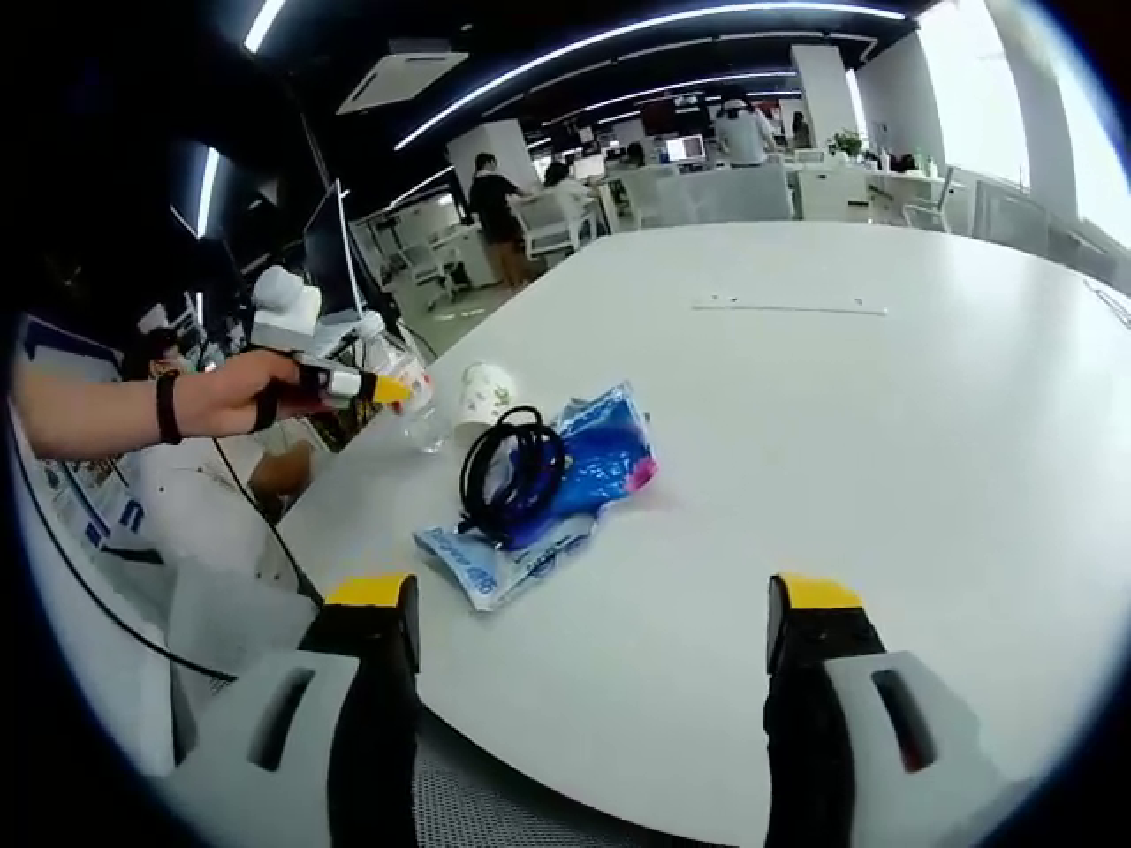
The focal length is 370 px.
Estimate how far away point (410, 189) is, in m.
4.47
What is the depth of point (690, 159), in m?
2.70
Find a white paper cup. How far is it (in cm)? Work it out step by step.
Pixel: (488, 393)
Edges: (460, 401), (507, 408)
Size in the image = √((507 − 460)² + (408 − 401)²) = 48 px
Actual size ≈ 5.1 cm
Depth = focal length × actual size / size in the image = 370 × 5.1 / 48 = 39.3 cm
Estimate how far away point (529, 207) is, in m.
2.74
